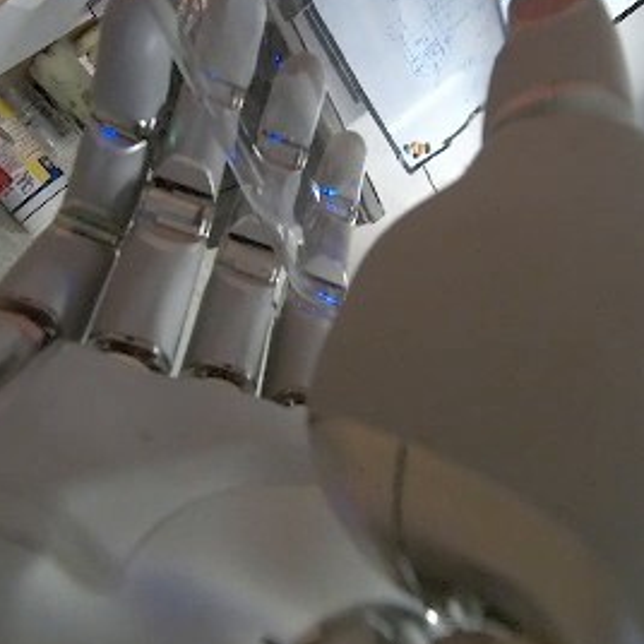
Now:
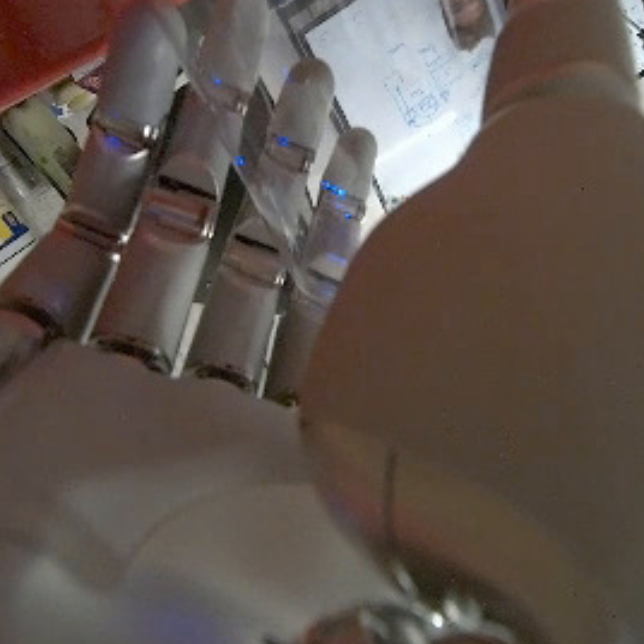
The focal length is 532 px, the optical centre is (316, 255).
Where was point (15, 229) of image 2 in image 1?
[52, 172]
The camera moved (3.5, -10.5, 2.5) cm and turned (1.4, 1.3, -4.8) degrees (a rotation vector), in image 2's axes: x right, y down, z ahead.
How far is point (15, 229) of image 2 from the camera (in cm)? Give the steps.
In image 1: (52, 172)
Lens distortion: small, but non-square pixels can throw off triangulation
Depth by eye ≈ 86.4 cm
